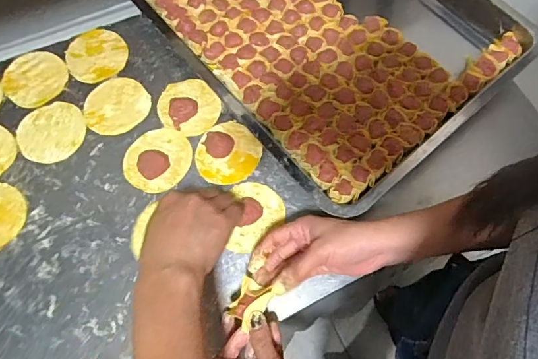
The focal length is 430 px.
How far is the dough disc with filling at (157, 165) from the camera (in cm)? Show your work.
Edge pixels: (122, 161), (191, 160)
Real size ≈ 8.8 cm
Size in the image = sqrt((191 - 122)^2 + (161 - 160)^2) = 69 px
Distance = focal length * real size / size in the image = 430 * 8.8 / 69 = 54.8 cm
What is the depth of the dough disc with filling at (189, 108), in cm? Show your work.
Edge pixels: (156, 107), (221, 107)
Real size ≈ 8.6 cm
Size in the image = 221 - 156 = 65 px
Distance = focal length * real size / size in the image = 430 * 8.6 / 65 = 56.9 cm
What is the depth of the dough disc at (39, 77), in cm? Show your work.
Edge pixels: (1, 80), (68, 80)
Real size ≈ 9.1 cm
Size in the image = 68 - 1 = 67 px
Distance = focal length * real size / size in the image = 430 * 9.1 / 67 = 58.4 cm
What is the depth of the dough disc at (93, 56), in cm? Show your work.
Edge pixels: (65, 56), (128, 56)
Real size ≈ 9.0 cm
Size in the image = 128 - 65 = 63 px
Distance = focal length * real size / size in the image = 430 * 9.0 / 63 = 61.4 cm
